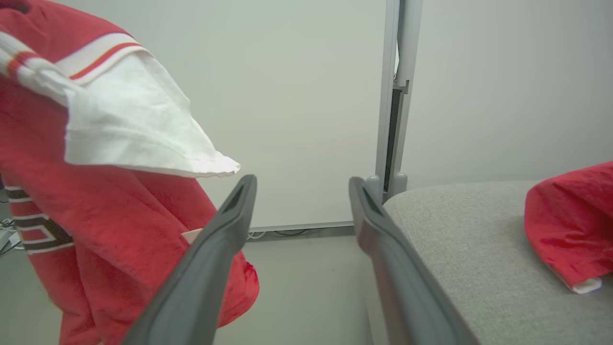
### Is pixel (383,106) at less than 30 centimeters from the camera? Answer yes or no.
no

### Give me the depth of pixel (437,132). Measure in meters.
0.631

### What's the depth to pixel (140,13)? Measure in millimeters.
494

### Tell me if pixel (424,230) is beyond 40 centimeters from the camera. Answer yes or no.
no

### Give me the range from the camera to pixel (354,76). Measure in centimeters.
56.1

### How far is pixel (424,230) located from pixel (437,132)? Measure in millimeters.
409

